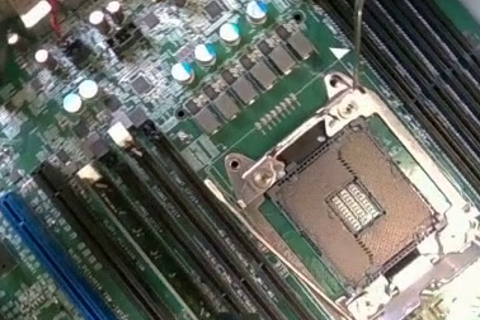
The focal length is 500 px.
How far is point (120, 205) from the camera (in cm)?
22.1
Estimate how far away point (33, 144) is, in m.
0.227
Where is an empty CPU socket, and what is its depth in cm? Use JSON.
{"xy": [353, 201], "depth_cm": 21.6}
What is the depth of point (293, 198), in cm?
21.6
